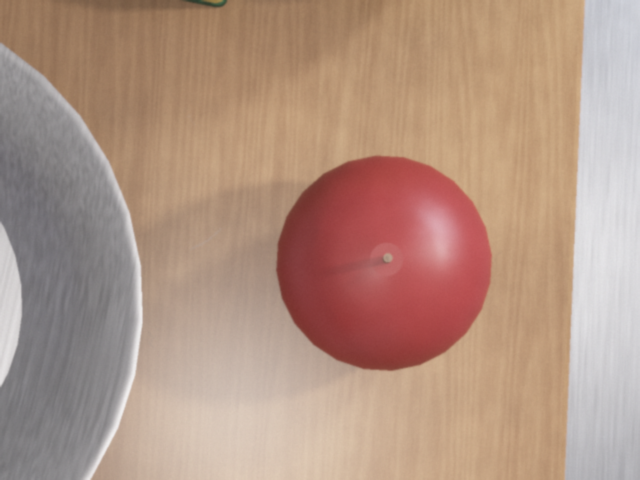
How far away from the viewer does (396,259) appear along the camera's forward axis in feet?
1.283

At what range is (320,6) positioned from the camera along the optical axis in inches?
18.02

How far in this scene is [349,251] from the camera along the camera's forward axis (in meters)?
0.393

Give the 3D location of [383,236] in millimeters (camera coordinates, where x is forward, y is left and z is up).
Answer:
(392, -18, 1)

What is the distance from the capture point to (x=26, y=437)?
44.0cm

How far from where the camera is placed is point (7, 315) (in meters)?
0.450

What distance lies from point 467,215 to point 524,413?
82 millimetres

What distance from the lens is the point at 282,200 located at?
45.4cm

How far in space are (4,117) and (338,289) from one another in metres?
0.131

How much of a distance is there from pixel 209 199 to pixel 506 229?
3.94 inches

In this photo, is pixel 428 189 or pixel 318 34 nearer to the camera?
pixel 428 189

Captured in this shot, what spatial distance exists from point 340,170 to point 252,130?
0.056 metres

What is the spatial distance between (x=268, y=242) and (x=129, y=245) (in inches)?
1.93

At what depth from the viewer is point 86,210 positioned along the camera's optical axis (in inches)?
17.21

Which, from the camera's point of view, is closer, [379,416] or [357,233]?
[357,233]

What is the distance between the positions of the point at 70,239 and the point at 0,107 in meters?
0.049

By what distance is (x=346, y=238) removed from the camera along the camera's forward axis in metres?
0.393

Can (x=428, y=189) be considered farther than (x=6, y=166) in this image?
No

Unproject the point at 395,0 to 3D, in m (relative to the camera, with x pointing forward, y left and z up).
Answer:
(0.458, -0.026, 0.081)

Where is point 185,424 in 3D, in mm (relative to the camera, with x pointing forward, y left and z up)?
(451, 45, -62)

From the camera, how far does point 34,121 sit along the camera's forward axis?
439mm
